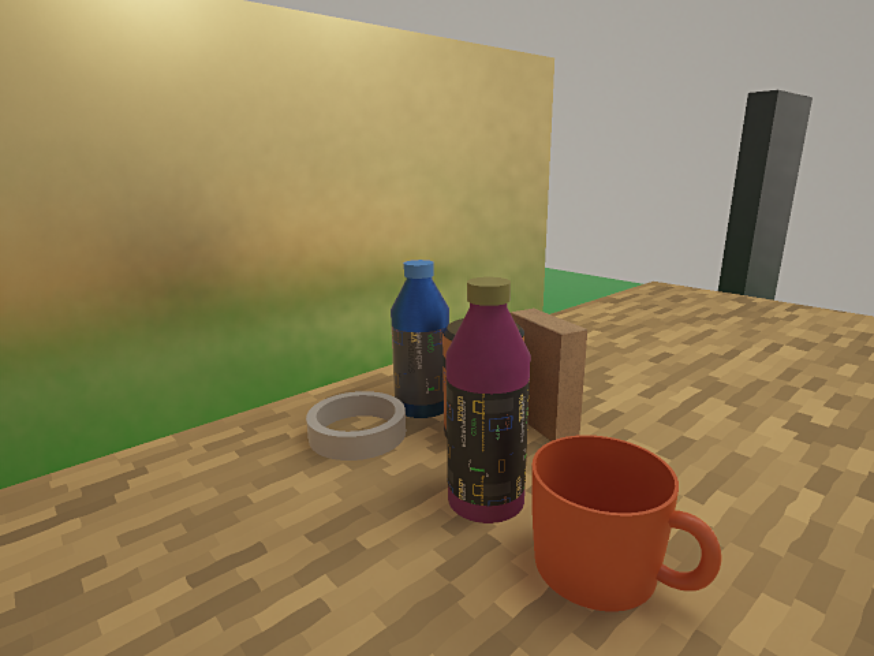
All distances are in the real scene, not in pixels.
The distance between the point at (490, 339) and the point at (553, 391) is 6 inches.
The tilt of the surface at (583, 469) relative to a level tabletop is 87°.
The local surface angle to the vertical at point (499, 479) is 0°.
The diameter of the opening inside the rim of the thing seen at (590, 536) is 3 inches.
